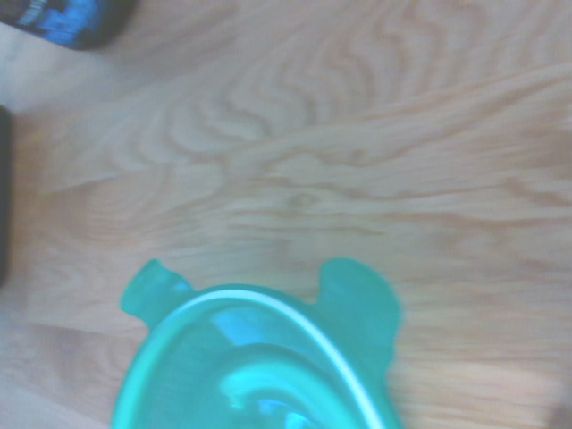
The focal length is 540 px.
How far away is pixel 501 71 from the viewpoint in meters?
0.173

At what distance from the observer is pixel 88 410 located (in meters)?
0.339

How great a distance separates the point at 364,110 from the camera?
0.210 m

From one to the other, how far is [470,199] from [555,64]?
47 millimetres

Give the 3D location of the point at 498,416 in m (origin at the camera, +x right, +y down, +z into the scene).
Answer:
(0.062, 0.061, 0.161)

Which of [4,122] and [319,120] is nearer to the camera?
[319,120]

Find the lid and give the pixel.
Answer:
(259, 357)

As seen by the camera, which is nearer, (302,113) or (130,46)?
(302,113)

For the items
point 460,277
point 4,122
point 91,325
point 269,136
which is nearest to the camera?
point 460,277

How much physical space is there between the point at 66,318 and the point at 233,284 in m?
0.184

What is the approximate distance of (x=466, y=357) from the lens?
0.558 feet

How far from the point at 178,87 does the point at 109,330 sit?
0.151 metres

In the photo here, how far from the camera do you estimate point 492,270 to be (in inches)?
6.58

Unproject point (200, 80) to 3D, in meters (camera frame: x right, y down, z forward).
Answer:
(-0.046, -0.069, 0.292)

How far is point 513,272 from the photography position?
0.534 feet

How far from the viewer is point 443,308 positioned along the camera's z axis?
177 millimetres

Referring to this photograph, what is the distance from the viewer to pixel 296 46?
24.2 centimetres
